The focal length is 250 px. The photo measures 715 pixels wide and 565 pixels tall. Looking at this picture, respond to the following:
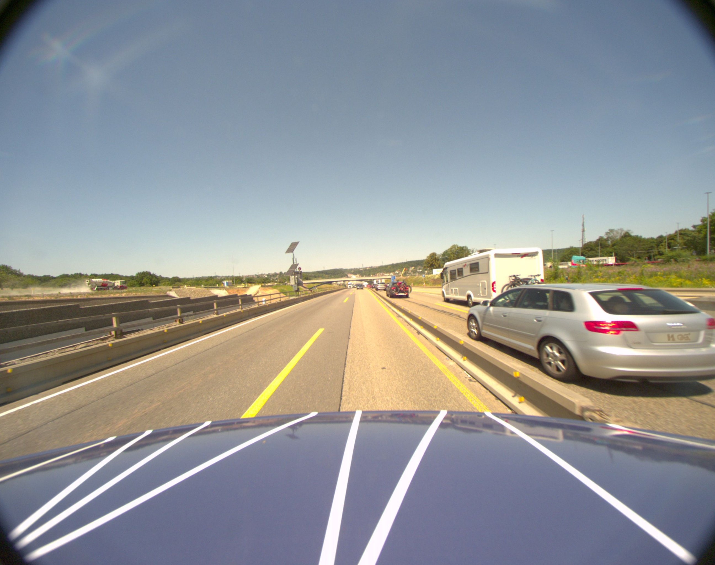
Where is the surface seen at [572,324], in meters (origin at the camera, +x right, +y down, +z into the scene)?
(3.15, 0.58, 3.70)

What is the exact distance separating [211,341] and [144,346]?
1.80m

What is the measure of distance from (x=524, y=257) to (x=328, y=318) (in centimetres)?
879

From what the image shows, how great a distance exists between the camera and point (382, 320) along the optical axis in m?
10.6

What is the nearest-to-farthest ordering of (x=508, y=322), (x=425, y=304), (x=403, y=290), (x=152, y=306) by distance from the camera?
(x=508, y=322) < (x=425, y=304) < (x=403, y=290) < (x=152, y=306)

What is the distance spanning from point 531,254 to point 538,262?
48 cm

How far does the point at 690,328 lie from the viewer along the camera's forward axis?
8.63 feet

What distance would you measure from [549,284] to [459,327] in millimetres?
4686

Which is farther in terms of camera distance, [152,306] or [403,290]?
[152,306]

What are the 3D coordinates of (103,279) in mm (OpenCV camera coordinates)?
(-75317, -1841, 74008)

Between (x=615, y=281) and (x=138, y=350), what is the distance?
30090 mm

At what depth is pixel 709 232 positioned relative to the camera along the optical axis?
5154 centimetres

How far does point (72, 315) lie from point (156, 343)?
38.0m

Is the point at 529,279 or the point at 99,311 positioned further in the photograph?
the point at 99,311

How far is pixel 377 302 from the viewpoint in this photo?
19.3 m

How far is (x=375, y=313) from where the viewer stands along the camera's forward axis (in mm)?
13063

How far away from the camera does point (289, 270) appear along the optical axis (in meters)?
26.4

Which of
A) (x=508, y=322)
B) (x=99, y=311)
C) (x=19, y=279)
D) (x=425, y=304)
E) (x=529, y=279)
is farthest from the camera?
(x=19, y=279)

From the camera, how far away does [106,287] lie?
7448 centimetres

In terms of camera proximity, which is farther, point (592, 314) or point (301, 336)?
point (301, 336)

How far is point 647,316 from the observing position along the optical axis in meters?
2.65

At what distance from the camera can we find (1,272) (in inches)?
3123

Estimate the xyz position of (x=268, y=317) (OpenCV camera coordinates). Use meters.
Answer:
(-4.70, 1.65, 13.01)
